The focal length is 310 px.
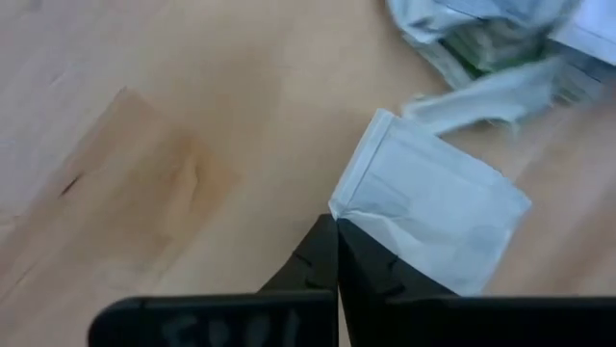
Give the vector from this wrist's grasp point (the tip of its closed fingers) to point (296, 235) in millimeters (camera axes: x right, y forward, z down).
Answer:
(-15, 2, 2)

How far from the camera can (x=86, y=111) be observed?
0.289ft

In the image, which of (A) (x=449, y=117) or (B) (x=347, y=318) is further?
(A) (x=449, y=117)

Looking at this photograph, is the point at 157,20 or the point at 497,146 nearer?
the point at 157,20

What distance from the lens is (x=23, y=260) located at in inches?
3.67

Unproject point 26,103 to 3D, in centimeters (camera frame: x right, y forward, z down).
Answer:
(-7.8, 8.4, -2.0)

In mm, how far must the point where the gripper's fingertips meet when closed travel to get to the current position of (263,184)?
31

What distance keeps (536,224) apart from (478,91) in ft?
0.243

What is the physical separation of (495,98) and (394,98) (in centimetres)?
3.6

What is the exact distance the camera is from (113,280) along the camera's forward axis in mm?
101

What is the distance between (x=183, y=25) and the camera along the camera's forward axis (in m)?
0.089

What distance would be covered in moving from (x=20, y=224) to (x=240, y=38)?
0.085 metres

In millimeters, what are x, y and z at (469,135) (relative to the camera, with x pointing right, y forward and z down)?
(61, 119, -16)

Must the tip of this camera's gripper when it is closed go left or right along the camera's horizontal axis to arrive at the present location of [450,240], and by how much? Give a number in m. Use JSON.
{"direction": "right", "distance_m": 0.045}

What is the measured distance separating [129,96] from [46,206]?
0.041 m

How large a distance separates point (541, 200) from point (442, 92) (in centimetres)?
7.2

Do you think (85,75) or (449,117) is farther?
(449,117)

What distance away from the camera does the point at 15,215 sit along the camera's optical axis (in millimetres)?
90

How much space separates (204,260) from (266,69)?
66 mm

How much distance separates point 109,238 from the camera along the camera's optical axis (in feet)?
0.319

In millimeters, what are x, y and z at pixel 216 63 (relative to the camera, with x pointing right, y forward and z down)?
(-28, 93, -34)

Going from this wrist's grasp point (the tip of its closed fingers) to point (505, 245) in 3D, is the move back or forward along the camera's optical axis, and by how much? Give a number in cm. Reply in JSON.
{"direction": "forward", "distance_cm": 2.1}

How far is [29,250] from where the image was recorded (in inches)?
3.65

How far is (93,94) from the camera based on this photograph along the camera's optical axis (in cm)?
8.7

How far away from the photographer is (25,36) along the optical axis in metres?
0.081
